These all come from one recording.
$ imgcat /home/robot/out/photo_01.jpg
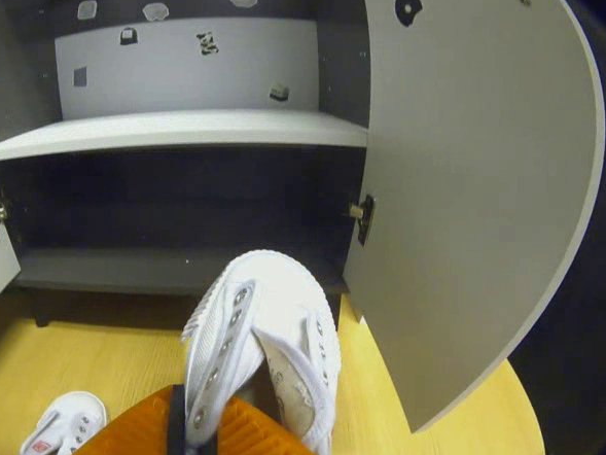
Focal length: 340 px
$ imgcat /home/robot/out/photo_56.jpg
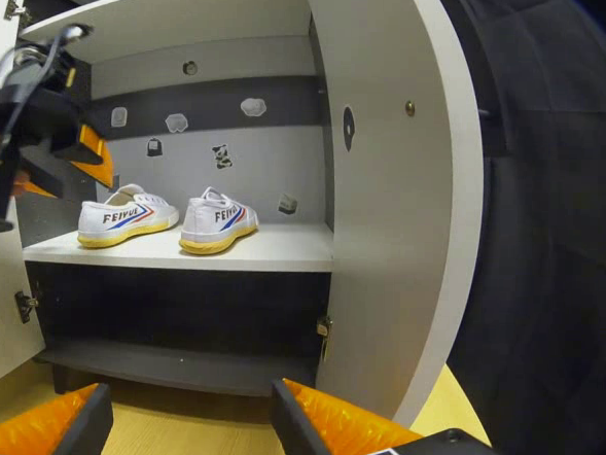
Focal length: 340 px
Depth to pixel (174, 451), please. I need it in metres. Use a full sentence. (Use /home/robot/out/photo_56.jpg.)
The scene depth at pixel (174, 451) is 0.35 metres.
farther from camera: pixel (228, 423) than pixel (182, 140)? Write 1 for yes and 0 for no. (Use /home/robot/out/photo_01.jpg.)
0
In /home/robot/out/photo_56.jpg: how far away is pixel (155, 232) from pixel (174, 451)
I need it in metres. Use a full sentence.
The Euclidean distance from pixel (174, 451) to pixel (155, 232) measures 0.41 metres.
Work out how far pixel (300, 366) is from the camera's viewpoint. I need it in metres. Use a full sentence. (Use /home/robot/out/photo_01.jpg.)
Pixel (300, 366) lies at roughly 0.12 metres from the camera.
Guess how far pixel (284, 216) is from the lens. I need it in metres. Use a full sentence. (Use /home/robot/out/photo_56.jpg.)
In camera coordinates, pixel (284, 216) has a depth of 0.65 metres.
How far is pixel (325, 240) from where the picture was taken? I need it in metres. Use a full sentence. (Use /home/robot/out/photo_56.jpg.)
In camera coordinates, pixel (325, 240) has a depth of 0.49 metres.
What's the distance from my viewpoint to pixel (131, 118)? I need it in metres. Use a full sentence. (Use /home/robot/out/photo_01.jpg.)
From where the picture was taken, pixel (131, 118) is about 0.42 metres away.
